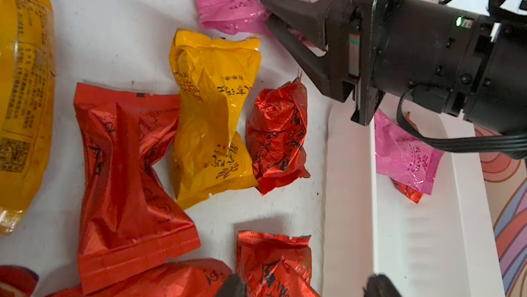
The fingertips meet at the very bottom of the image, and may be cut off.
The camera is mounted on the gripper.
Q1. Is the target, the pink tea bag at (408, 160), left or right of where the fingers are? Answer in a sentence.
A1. With respect to the fingers, the pink tea bag at (408, 160) is located on the right.

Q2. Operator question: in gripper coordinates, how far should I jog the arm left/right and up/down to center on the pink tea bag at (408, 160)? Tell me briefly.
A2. Go 10.7 cm right and 9.9 cm down.

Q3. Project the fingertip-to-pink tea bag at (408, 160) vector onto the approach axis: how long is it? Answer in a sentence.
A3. The along-axis distance from the fingertips to the pink tea bag at (408, 160) works out to 20.8 cm.

